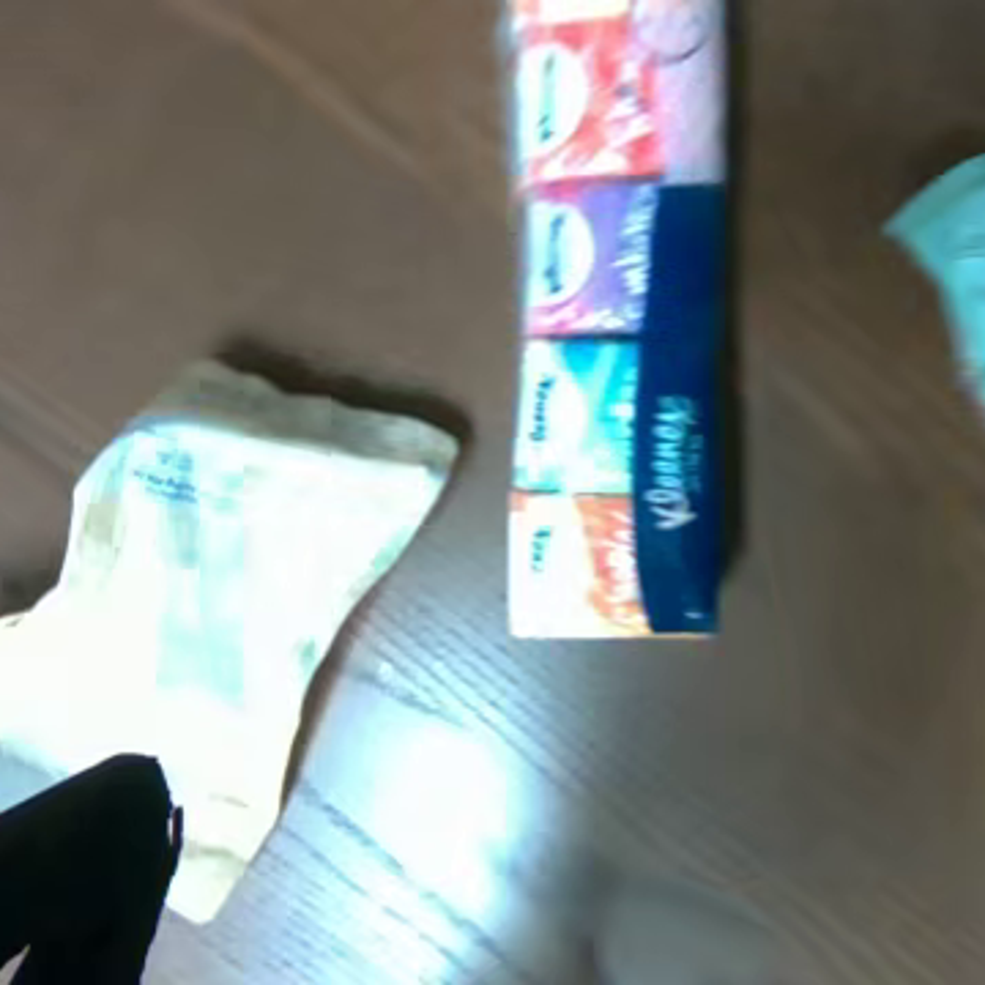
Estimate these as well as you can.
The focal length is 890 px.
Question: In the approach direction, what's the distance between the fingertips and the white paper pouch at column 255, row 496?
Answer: 221 mm

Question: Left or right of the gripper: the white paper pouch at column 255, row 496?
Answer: left

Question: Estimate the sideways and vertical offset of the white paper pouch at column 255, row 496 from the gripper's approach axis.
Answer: left by 126 mm, down by 72 mm

